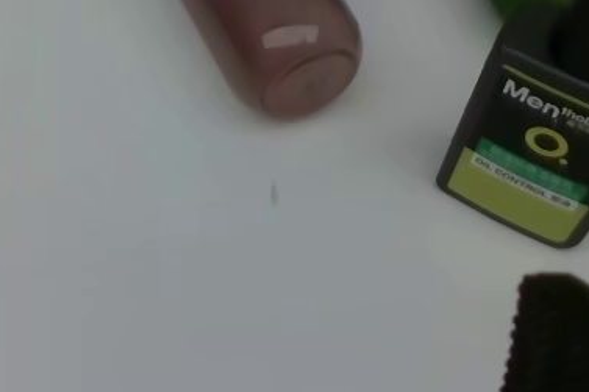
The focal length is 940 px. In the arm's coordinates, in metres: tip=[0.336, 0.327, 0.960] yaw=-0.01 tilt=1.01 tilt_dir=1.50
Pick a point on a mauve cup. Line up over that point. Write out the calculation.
Mauve cup: pixel (277, 25)
Spot straight below the gripper: below the image
Error right in the image ≈ 0.054 m
Error up in the image ≈ 0.202 m
Image right, in the arm's axes = (cos(yaw), sin(yaw)) = (cos(-0.01), sin(-0.01)) = (1.000, -0.010)
Image up, in the arm's axes = (-sin(yaw), cos(yaw)) = (0.010, 1.000)
Move = error right × image right + error up × image up = 0.054 × (1.000, -0.010) + 0.202 × (0.010, 1.000) = (0.056, 0.201) m
Target = tip + move = (0.336, 0.327) + (0.056, 0.201) = (0.392, 0.528) m
Distance to move = √(0.056² + 0.201²) = 0.209 m
Lined up to begin with (within 0.02 m)? 0.209 ≥ 0.02, so no
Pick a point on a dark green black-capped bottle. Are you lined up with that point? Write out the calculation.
Dark green black-capped bottle: pixel (572, 103)
Spot straight below the gripper: below the image
Error right in the image ≈ 0.146 m
Error up in the image ≈ 0.135 m
Image right, in the arm's axes = (cos(yaw), sin(yaw)) = (cos(-0.01), sin(-0.01)) = (1.000, -0.010)
Image up, in the arm's axes = (-sin(yaw), cos(yaw)) = (0.010, 1.000)
Move = error right × image right + error up × image up = 0.146 × (1.000, -0.010) + 0.135 × (0.010, 1.000) = (0.147, 0.134) m
Target = tip + move = (0.336, 0.327) + (0.147, 0.134) = (0.483, 0.461) m
Distance to move = √(0.147² + 0.134²) = 0.199 m
Lined up (within 0.02 m)? 0.199 ≥ 0.02, so no
